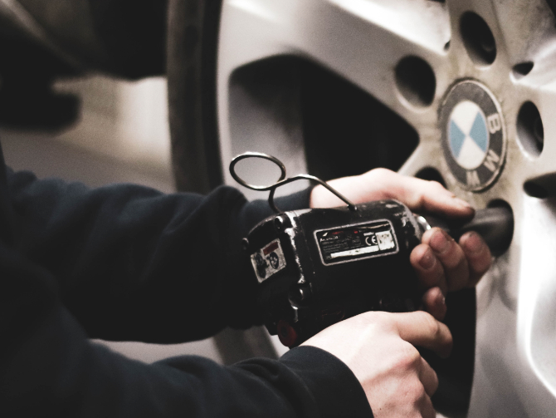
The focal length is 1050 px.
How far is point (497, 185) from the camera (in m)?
0.734
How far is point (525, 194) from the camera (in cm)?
71.0
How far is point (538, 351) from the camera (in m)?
0.701
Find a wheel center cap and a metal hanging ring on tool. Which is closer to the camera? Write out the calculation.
Wheel center cap: at (472, 135), depth: about 74.4 cm
Metal hanging ring on tool: at (280, 179), depth: about 67.1 cm
Comparison: 67.1 < 74.4
Closer: metal hanging ring on tool
